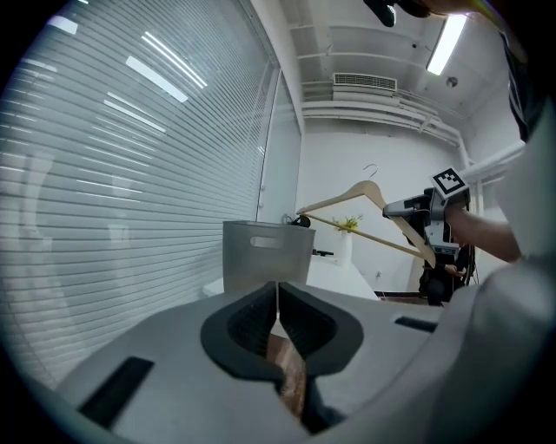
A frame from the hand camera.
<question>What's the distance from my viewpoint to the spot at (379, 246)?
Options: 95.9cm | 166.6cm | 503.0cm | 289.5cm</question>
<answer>166.6cm</answer>
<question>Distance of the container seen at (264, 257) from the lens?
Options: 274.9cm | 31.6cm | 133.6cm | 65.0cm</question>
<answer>31.6cm</answer>
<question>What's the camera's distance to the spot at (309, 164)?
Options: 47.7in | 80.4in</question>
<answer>80.4in</answer>
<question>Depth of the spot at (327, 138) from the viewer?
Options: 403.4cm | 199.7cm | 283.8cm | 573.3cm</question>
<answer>199.7cm</answer>
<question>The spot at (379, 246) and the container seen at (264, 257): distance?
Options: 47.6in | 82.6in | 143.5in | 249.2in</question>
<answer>82.6in</answer>
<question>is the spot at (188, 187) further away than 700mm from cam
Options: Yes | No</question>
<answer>No</answer>
